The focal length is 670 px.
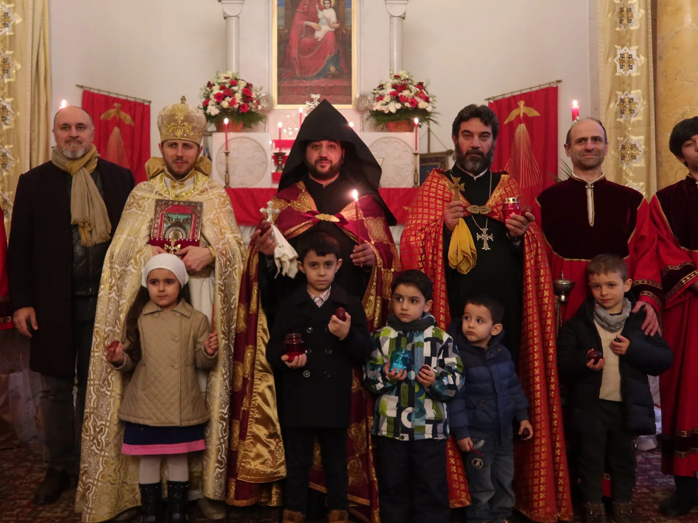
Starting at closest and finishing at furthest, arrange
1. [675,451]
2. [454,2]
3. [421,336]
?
[421,336] < [675,451] < [454,2]

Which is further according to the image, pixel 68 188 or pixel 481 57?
pixel 481 57

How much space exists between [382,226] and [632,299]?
58.0 inches

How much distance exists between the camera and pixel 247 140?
8.46 m

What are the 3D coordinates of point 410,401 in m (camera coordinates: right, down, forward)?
(0.30, 0.69, 3.32)

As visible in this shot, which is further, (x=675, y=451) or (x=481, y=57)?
(x=481, y=57)

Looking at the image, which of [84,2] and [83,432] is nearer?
[83,432]

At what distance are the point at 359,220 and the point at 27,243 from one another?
6.47ft

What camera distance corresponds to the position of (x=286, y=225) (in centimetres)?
364

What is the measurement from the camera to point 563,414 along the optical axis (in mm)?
3848

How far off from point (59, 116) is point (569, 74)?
684cm

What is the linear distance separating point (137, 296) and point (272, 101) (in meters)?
6.04

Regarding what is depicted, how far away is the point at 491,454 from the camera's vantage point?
3.52m

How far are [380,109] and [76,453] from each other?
19.0ft

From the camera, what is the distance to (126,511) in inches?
142

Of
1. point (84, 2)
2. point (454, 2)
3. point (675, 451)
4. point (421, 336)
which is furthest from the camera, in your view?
point (454, 2)

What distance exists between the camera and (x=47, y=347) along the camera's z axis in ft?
12.4

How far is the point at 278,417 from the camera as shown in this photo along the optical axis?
3.55 metres

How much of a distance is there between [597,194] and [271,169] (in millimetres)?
5188

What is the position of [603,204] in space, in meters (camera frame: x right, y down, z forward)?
(1.46, -0.33, 3.94)

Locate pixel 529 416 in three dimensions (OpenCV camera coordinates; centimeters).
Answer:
(95, 82, 362)

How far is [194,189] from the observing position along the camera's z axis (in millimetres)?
3817

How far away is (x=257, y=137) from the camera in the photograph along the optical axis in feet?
27.8
